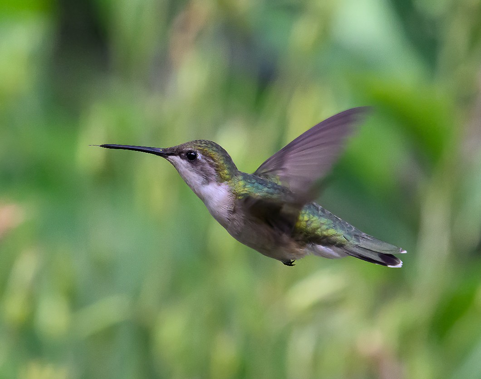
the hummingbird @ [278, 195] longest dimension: 9 centimetres
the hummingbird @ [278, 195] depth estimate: 32 centimetres
